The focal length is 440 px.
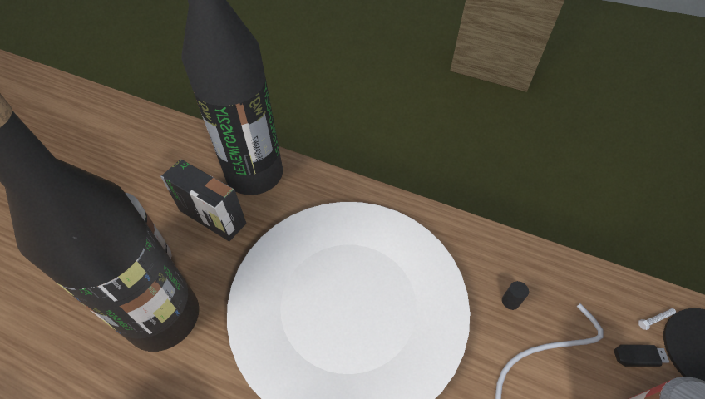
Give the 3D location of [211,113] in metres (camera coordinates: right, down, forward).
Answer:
(-0.145, -0.089, 0.453)

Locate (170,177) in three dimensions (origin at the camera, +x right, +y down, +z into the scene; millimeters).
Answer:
(-203, -25, 489)

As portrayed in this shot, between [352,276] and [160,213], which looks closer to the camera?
[352,276]

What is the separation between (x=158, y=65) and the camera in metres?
2.035

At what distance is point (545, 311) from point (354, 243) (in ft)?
0.724

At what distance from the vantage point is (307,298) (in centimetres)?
47.5

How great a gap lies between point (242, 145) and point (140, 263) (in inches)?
7.35

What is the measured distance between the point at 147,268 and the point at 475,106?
1732 mm

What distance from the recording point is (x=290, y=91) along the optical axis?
1.933 metres

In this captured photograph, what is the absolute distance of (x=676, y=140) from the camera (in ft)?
5.787

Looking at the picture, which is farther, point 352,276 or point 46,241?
point 352,276

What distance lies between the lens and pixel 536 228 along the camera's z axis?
4.976ft

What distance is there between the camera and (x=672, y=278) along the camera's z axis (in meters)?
1.406

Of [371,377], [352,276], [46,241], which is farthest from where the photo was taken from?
[352,276]

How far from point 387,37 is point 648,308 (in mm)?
1932

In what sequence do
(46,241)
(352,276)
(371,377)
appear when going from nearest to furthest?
(46,241)
(371,377)
(352,276)

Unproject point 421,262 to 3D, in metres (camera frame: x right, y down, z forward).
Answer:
(0.078, 0.071, 0.494)

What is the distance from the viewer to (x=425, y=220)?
0.540 m

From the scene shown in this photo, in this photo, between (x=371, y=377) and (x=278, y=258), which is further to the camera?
(x=278, y=258)

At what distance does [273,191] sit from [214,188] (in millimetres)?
98

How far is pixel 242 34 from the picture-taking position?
41.1 centimetres

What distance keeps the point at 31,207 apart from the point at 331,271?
11.54 inches

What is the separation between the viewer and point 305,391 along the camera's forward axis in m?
0.412
